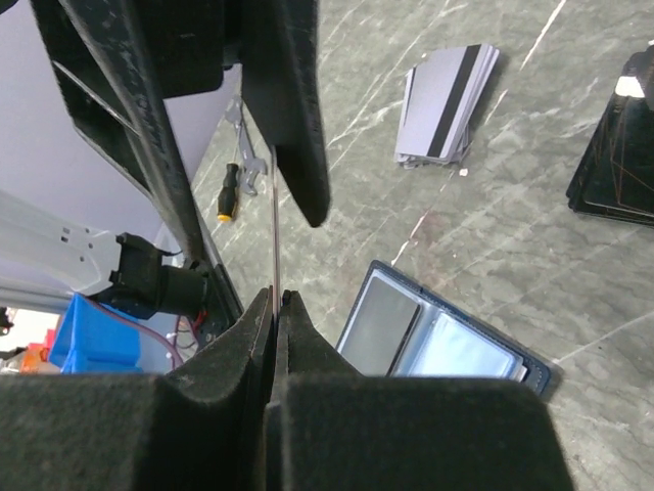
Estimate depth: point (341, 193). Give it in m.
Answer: 0.428 metres
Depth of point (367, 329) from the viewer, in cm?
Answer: 34.0 centimetres
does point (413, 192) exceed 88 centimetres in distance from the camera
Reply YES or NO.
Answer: NO
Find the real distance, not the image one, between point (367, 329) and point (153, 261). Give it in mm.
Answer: 312 millimetres
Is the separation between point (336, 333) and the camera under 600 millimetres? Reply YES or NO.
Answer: YES
